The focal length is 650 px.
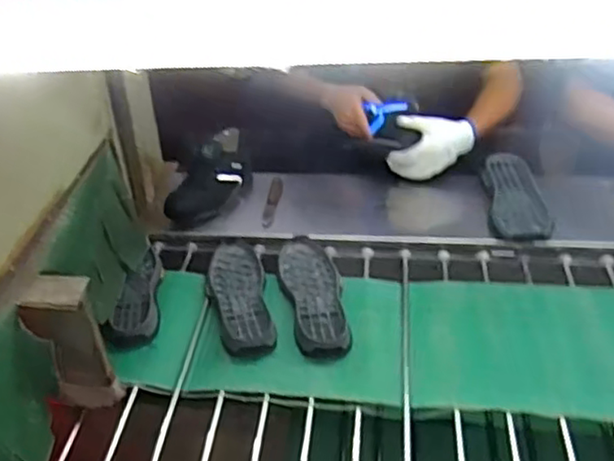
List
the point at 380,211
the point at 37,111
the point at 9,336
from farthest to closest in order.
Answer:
the point at 380,211
the point at 37,111
the point at 9,336

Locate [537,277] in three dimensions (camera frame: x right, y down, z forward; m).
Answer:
(0.403, 0.084, 1.201)

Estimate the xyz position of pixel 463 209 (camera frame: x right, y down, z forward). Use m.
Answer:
(0.322, -0.042, 1.396)

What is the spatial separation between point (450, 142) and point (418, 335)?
1.454 ft

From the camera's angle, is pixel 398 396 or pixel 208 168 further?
pixel 208 168

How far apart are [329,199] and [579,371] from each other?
64.0 centimetres

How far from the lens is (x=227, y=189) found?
4.433 feet

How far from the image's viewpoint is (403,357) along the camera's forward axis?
103.1cm

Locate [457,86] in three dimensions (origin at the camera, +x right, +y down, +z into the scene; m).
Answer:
(0.326, -0.314, 1.482)

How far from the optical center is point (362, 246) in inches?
49.61

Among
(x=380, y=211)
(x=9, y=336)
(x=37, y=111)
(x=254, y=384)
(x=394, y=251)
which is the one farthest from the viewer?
(x=380, y=211)

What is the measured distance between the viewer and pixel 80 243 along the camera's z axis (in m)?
1.02

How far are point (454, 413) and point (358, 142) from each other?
665 millimetres

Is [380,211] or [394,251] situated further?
[380,211]

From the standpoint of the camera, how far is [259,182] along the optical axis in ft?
4.62

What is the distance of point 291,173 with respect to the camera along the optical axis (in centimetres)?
143.3

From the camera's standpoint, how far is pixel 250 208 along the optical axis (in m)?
1.39

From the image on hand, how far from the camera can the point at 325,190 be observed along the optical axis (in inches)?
56.76

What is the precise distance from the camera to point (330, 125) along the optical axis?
4.856ft

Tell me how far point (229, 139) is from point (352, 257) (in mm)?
367

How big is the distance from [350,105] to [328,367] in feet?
2.10

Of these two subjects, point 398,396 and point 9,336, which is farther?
point 398,396

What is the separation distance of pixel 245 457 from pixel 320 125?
0.81 meters
